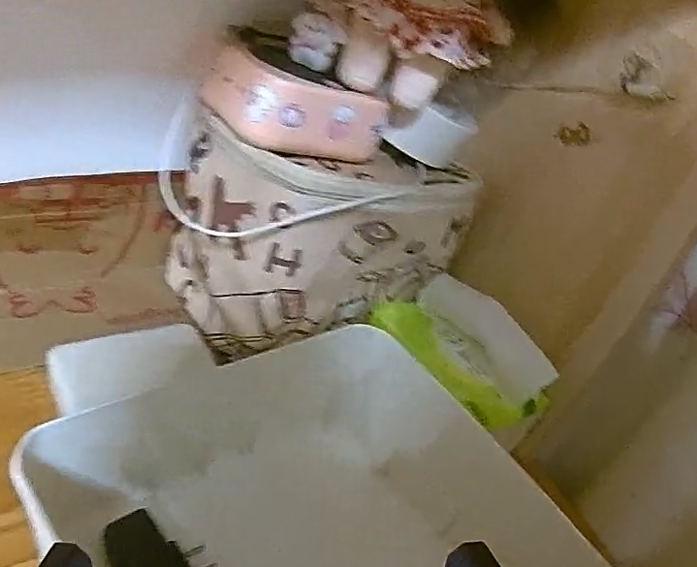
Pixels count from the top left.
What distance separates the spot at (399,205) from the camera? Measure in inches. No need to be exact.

Around 15 in

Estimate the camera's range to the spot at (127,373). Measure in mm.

Around 355 mm

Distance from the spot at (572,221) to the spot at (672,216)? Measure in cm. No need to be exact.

Around 8 cm

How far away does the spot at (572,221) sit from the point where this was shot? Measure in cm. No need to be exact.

Around 41 cm

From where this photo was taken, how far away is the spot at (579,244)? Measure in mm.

Around 414 mm

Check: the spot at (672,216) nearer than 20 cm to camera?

No

